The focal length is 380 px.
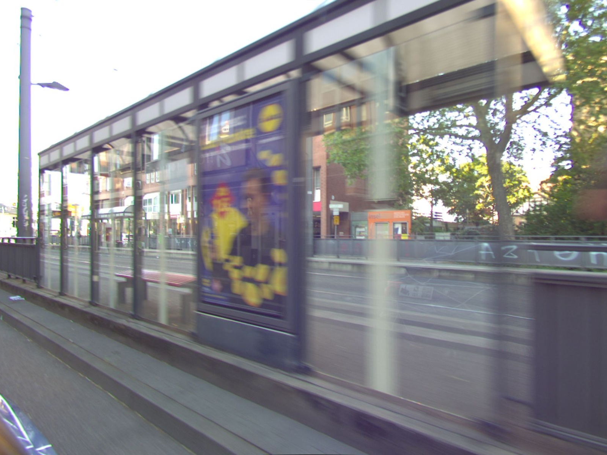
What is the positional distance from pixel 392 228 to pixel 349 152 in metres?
0.58

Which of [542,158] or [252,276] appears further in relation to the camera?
[542,158]

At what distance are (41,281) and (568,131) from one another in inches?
837

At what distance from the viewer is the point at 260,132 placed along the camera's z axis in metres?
3.06

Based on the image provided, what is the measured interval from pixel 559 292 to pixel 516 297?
1.32m

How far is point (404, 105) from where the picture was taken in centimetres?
226

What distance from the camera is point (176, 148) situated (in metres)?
6.96

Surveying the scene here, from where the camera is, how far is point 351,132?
95.0 inches

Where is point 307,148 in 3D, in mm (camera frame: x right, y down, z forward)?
(31, -552, 2718)

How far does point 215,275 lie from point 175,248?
1384 centimetres

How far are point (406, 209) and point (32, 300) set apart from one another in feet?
24.0

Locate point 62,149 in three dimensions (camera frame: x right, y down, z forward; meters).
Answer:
(-3.88, -1.22, 6.21)

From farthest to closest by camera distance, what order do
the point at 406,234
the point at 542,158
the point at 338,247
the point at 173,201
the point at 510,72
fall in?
the point at 173,201 → the point at 542,158 → the point at 338,247 → the point at 406,234 → the point at 510,72

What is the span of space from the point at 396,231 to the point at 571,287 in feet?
28.0

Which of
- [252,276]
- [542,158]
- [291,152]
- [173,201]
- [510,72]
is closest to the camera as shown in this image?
[510,72]

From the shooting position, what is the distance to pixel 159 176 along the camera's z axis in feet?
13.7

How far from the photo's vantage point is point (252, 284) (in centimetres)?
992

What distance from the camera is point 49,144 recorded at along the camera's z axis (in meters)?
6.61

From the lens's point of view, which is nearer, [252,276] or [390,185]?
[390,185]

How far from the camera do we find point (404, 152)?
2.26 m

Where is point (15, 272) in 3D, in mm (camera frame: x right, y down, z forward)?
(-6371, 974, 8568)

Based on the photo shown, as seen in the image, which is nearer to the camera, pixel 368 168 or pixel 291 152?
pixel 368 168

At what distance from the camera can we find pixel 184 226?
41.5m
